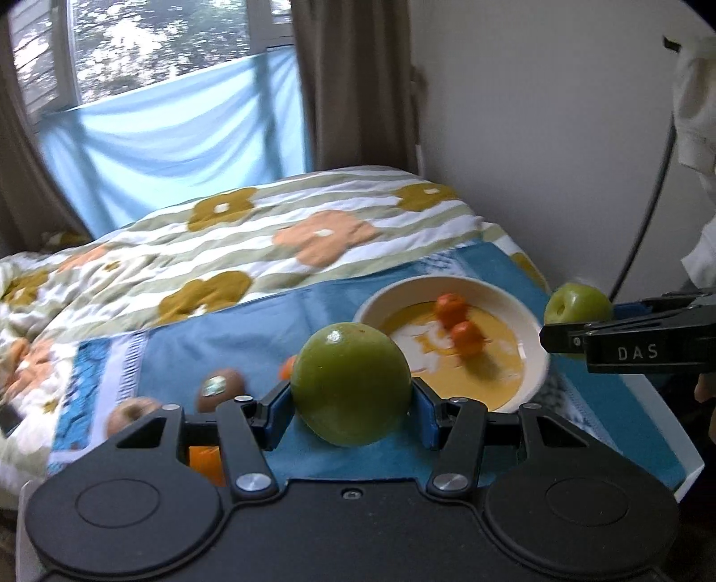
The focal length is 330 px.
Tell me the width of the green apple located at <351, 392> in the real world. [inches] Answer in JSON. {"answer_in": 1.9}
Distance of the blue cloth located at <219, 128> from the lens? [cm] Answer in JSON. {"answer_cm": 134.0}
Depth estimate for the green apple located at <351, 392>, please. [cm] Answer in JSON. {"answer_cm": 12.2}
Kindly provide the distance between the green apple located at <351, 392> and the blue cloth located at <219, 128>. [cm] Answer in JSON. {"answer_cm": 164.6}
